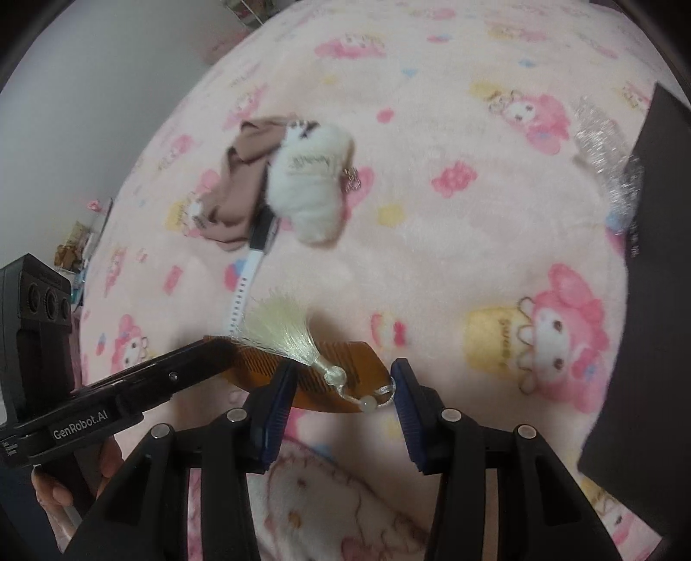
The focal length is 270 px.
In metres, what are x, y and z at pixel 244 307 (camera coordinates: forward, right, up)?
(0.207, -0.079, -0.010)

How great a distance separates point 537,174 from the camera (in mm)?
134

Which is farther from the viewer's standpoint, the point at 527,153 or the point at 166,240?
the point at 166,240

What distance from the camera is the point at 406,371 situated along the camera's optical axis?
4.11 inches

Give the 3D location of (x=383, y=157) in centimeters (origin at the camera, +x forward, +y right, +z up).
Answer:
(18.2, 3.2, 10.5)

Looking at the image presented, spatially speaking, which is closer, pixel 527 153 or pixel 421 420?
pixel 421 420

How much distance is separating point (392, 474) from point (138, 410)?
0.138 meters

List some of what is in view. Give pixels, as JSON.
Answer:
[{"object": "black container", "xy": [639, 276]}, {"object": "wooden comb", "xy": [322, 382]}]

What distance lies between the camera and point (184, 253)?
0.251 m

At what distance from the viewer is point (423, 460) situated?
2.51 inches

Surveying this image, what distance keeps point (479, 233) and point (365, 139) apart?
0.400 ft

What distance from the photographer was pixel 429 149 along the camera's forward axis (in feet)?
0.554

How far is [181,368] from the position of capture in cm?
11.2

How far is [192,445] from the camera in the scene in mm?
62

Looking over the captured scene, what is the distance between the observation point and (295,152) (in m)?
0.181

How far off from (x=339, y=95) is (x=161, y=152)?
0.393 meters

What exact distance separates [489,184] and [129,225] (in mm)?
483

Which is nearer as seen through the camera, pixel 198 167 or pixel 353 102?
pixel 353 102
